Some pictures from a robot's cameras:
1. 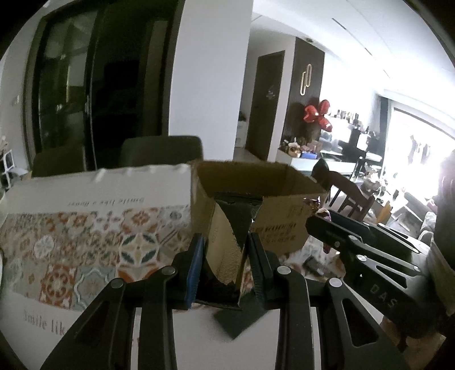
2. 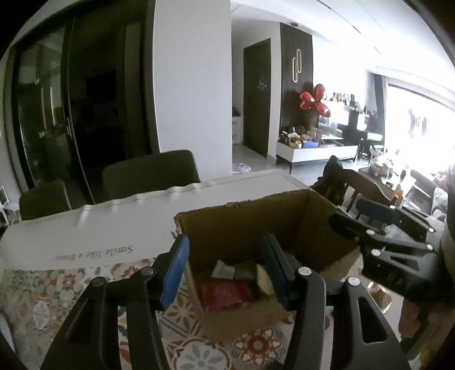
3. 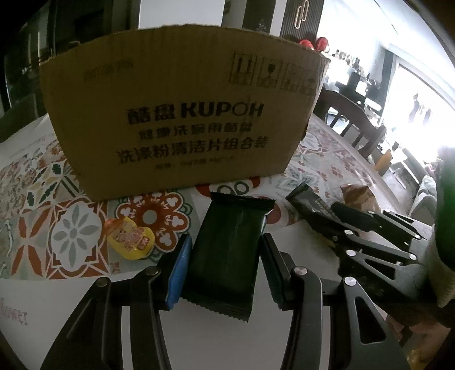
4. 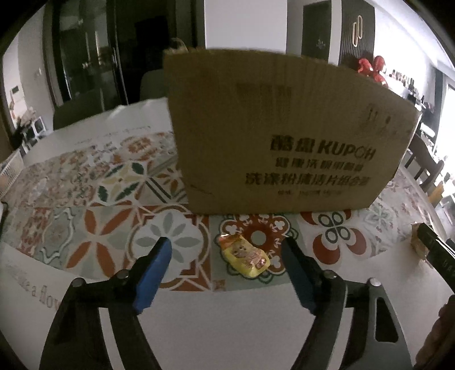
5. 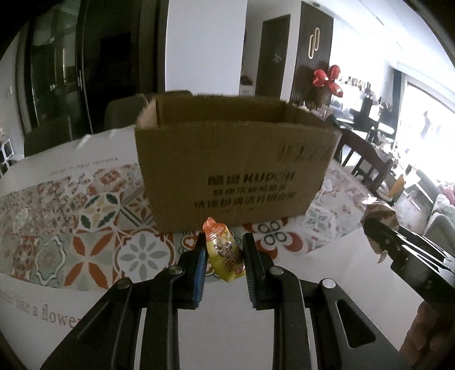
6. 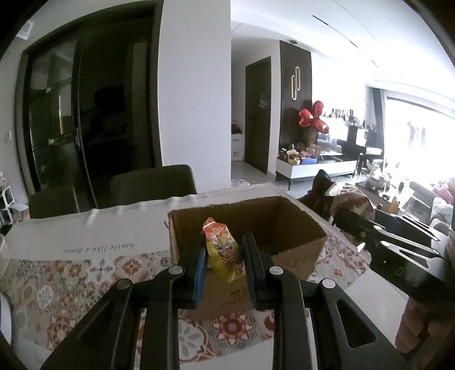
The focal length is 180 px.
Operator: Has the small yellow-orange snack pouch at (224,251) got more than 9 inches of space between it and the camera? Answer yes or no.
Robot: no
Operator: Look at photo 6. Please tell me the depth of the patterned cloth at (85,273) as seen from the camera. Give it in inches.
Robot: It's 11.9 inches away.
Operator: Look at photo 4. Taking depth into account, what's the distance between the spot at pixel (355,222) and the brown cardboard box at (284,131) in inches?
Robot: My estimate is 6.1 inches.
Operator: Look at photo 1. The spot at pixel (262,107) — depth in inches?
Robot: Its depth is about 118.7 inches.
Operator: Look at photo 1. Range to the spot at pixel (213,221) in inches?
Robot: About 5.2 inches from the camera.
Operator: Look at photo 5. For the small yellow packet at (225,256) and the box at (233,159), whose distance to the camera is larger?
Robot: The box, by depth.
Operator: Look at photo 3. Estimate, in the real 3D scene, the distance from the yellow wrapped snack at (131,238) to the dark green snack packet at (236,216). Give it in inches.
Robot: Somewhere around 3.3 inches.
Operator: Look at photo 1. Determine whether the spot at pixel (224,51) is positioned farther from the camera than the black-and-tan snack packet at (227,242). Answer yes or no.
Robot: yes
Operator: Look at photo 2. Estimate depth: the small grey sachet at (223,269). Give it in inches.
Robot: 11.2 inches or so.
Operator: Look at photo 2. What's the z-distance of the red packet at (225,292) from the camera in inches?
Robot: It's about 10.2 inches away.
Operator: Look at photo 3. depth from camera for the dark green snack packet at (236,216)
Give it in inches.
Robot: Looks like 5.1 inches.
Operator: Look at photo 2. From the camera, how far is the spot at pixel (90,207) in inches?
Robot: Around 19.5 inches.
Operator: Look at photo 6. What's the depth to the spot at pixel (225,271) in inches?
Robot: I'd estimate 4.1 inches.
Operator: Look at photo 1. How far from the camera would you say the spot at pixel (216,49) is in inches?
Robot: The camera is 41.8 inches from the spot at pixel (216,49).
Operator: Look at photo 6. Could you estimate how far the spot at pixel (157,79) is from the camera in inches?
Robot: 41.0 inches, roughly.
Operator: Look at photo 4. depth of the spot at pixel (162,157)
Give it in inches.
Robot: Somewhere near 10.2 inches.
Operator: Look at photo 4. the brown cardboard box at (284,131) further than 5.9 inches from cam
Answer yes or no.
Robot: no
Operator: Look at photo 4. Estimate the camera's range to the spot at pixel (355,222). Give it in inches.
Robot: Depth: 6.6 inches.
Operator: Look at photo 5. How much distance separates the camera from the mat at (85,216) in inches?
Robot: Approximately 9.1 inches.
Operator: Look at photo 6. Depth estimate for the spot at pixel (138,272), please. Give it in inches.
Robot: That's 13.4 inches.
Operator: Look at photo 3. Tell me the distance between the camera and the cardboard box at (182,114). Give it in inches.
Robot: 4.5 inches or so.
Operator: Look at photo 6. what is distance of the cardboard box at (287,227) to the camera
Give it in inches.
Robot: Looks like 13.7 inches.
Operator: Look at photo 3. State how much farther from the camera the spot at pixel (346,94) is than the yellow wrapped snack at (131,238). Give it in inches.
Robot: 93.1 inches farther.
